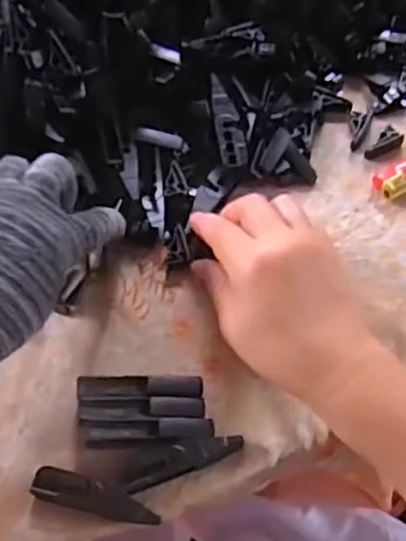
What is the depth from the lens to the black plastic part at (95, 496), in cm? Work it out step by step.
Edge pixels: (33, 478), (160, 517)
Physical span parallel to the image plane ~ 6.8 cm
Span in pixels = sqrt((160 - 33)**2 + (517 - 478)**2) = 133 px
Focal length ~ 630 px
Distance = focal length * physical span / span in pixels = 630 * 6.8 / 133 = 32.2 cm
